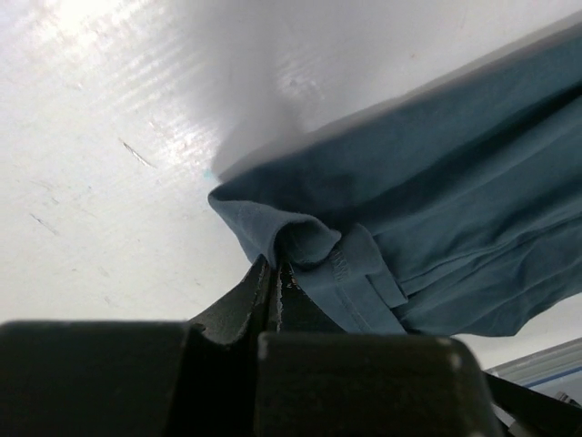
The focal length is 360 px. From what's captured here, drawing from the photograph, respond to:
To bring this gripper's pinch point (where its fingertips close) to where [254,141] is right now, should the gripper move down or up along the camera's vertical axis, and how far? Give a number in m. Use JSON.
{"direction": "up", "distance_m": 0.054}

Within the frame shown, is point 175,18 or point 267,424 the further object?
point 175,18

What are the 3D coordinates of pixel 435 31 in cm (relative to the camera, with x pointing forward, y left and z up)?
(14.0, -5.8, 7.5)

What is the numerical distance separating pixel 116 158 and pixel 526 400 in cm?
25.9

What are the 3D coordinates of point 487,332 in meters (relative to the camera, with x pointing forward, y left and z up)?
(0.264, -0.148, -0.084)

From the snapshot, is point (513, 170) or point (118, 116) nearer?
point (118, 116)

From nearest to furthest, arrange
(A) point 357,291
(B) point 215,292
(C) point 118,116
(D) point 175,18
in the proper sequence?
1. (D) point 175,18
2. (C) point 118,116
3. (A) point 357,291
4. (B) point 215,292

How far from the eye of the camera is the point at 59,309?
21.9cm

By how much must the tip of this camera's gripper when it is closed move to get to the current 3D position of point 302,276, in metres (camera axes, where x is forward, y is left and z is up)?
(0.027, -0.012, -0.010)

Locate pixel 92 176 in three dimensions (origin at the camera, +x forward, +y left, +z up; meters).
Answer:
(0.162, 0.090, 0.020)

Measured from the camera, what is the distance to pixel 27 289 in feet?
0.671

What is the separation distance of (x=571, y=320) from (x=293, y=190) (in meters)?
0.321

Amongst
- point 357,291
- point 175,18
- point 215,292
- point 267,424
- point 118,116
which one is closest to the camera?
point 267,424

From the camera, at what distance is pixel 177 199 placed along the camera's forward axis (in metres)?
0.177

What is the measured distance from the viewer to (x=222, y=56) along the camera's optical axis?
0.444ft

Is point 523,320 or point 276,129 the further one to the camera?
point 523,320

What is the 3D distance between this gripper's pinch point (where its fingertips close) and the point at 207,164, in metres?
0.057

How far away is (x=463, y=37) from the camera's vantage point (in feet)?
0.468

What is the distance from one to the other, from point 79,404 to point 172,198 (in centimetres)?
15.5

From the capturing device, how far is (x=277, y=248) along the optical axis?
155 mm

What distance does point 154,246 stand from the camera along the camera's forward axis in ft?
0.642

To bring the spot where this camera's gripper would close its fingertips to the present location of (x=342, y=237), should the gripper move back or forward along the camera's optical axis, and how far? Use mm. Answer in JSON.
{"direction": "forward", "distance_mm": 34}

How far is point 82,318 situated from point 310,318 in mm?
206

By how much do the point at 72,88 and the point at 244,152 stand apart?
72mm

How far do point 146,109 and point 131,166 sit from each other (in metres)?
0.029

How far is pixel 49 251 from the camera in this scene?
187 millimetres

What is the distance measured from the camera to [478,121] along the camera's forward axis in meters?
0.157
